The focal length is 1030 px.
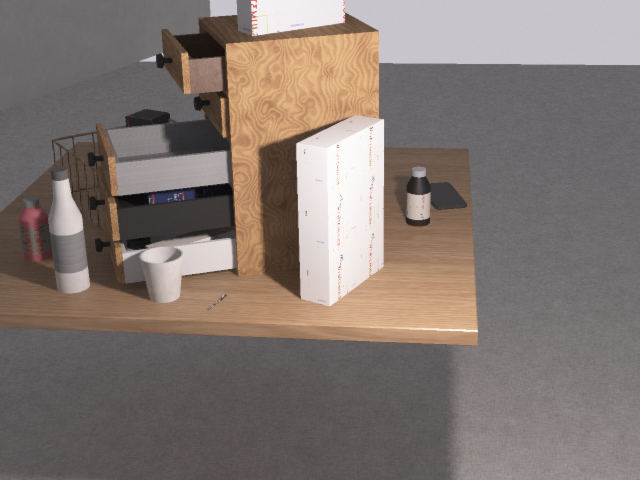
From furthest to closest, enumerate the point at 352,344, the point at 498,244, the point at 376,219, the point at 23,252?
the point at 498,244 > the point at 352,344 > the point at 23,252 > the point at 376,219

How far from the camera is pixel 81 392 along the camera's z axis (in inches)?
111.72

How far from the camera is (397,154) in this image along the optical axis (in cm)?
261.5

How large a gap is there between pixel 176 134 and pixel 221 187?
14.2cm

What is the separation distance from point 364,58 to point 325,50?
7.6cm

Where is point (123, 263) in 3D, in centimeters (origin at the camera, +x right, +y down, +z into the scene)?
(-36.0, 4.3, 189.3)

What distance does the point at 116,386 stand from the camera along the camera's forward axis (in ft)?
9.395

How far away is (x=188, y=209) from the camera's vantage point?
1.892m

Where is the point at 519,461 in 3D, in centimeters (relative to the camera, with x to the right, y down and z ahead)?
(48.3, 53.7, 250.2)

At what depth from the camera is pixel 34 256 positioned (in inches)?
80.13

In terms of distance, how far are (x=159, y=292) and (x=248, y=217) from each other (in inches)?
8.52

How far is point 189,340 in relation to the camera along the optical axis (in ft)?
10.180

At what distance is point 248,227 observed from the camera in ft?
6.299

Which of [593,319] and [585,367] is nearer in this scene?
[585,367]

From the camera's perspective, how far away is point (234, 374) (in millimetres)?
2912

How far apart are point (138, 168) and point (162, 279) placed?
0.663ft

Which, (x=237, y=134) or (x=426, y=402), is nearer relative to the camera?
(x=237, y=134)

